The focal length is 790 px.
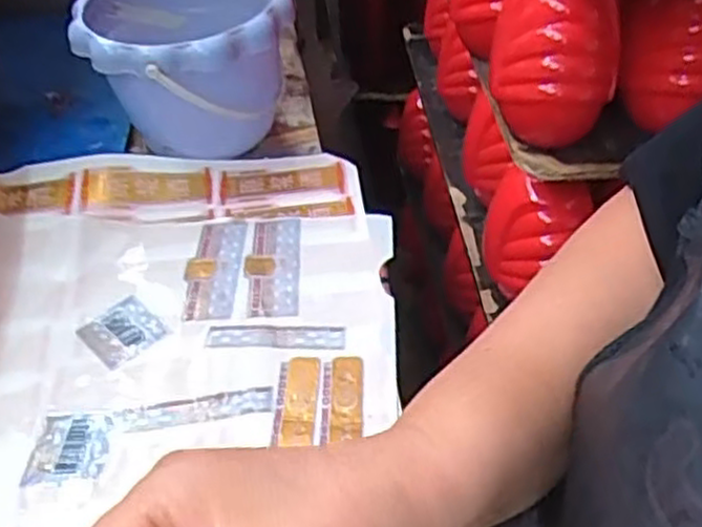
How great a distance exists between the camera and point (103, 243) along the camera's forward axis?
565 millimetres

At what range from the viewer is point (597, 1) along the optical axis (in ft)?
1.782

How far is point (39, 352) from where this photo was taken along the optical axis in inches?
19.44

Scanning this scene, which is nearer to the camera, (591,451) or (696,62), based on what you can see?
(591,451)

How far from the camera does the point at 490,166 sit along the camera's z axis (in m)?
0.815

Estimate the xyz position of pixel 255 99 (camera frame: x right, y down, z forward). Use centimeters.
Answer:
(-7.2, -12.4, 60.2)

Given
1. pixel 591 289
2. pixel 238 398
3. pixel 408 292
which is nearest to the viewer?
pixel 591 289

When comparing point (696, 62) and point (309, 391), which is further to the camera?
point (696, 62)

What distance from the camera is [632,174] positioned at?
0.367m

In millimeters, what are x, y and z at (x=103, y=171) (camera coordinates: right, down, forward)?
(-185, -69, 600)

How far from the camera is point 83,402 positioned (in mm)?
458

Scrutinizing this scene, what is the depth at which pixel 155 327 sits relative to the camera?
19.73 inches

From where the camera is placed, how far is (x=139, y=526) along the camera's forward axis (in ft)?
0.769

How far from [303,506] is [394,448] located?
38 millimetres

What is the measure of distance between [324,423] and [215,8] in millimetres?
390

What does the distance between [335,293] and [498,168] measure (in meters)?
0.359

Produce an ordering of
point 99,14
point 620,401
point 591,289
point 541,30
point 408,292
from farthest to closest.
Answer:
point 408,292 → point 99,14 → point 541,30 → point 591,289 → point 620,401

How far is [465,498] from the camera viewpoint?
0.253 meters

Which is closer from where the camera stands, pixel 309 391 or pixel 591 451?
pixel 591 451

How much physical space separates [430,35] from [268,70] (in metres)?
0.616

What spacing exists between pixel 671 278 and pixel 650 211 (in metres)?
0.073

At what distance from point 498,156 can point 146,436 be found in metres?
0.493

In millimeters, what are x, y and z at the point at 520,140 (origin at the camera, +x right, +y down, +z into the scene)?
(131, -95, 607)
